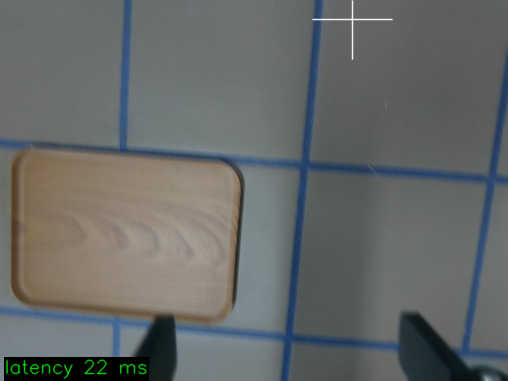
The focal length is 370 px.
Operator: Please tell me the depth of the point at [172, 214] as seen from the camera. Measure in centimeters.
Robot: The point at [172, 214] sits about 49.8 cm away.
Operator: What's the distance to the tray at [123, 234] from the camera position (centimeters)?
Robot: Close to 50.4 cm.
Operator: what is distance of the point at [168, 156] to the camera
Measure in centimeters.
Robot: Its depth is about 49.2 cm.
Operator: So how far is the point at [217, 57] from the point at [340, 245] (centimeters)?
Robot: It comes to 29.6 cm.
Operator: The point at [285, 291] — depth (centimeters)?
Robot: 50.5 cm from the camera.
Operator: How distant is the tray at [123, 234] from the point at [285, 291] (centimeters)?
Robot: 23.5 cm
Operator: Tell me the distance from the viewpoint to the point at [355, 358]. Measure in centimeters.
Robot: 51.1 cm or so.
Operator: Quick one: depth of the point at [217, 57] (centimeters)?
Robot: 47.5 cm.
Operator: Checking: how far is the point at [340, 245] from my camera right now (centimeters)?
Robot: About 49.5 cm.
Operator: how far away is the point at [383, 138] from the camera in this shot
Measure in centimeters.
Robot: Close to 47.7 cm.
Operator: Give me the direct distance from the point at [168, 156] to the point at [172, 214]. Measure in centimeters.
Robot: About 7.8 cm.
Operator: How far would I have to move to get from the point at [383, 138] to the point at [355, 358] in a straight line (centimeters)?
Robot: Close to 30.4 cm.
